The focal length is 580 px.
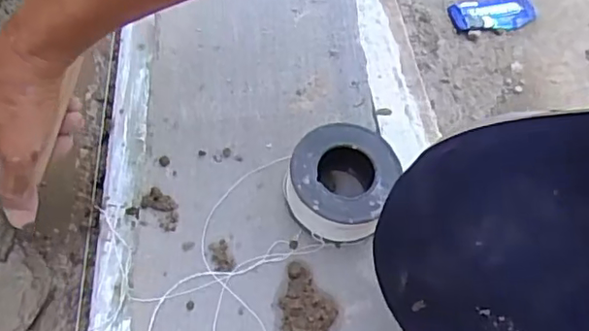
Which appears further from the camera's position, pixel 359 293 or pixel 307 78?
pixel 307 78

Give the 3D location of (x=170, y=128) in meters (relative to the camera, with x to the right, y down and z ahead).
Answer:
(-0.105, -0.031, 0.486)

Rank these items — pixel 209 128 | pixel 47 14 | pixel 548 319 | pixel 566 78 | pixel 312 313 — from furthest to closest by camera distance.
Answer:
pixel 566 78
pixel 209 128
pixel 312 313
pixel 47 14
pixel 548 319

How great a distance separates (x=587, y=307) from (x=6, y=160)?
341mm

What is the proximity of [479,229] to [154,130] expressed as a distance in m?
0.316

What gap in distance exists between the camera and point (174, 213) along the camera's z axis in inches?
17.74

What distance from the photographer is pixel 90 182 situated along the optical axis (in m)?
0.508

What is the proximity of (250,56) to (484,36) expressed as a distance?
0.313 metres

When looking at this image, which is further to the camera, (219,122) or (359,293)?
(219,122)

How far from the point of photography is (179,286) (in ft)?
1.388

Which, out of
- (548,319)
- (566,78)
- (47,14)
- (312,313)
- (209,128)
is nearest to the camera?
(548,319)

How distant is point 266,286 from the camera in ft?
1.409

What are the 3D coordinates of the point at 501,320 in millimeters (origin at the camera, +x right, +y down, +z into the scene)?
(83, 63, 237)

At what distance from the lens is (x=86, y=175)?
51.3 centimetres

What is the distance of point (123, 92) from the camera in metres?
0.531

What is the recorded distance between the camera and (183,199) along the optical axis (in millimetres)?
457

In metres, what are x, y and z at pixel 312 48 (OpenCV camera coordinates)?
(0.017, -0.110, 0.541)

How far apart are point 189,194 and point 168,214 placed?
0.023m

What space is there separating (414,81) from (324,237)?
0.765ft

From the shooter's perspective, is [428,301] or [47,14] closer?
[428,301]

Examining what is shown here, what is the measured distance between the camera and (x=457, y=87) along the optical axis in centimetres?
65.5

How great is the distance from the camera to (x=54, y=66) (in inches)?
14.48

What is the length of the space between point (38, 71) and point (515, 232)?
11.67 inches
